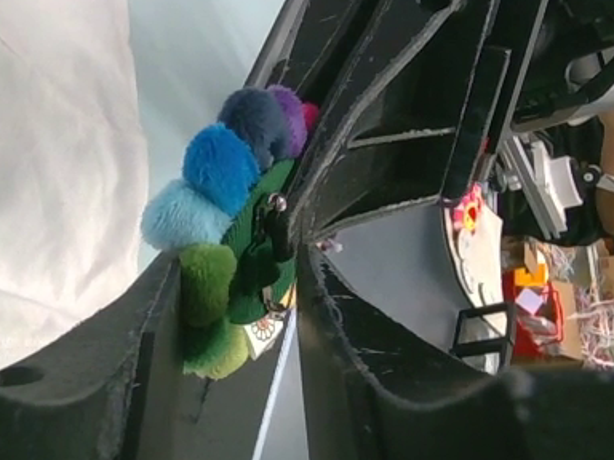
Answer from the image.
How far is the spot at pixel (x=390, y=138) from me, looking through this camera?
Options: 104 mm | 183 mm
183 mm
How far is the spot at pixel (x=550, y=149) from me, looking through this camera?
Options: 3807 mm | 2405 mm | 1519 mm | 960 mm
1519 mm
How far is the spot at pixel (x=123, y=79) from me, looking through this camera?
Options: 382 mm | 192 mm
382 mm
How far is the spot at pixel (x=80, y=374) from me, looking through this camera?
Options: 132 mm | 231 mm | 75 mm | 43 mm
75 mm
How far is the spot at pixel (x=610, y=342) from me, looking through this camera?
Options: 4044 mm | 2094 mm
4044 mm
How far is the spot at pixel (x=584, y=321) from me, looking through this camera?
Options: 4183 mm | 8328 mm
4183 mm
